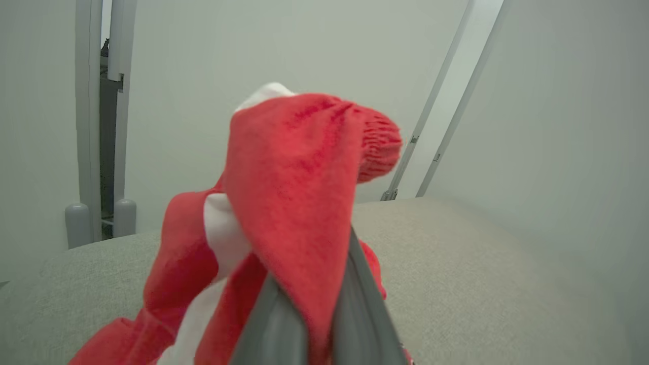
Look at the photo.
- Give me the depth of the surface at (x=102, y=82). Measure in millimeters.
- roughly 416 mm
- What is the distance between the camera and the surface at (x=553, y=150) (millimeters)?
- roughly 718 mm
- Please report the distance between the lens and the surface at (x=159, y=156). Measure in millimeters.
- roughly 532 mm
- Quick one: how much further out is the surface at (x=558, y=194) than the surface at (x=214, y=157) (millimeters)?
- roughly 94 mm
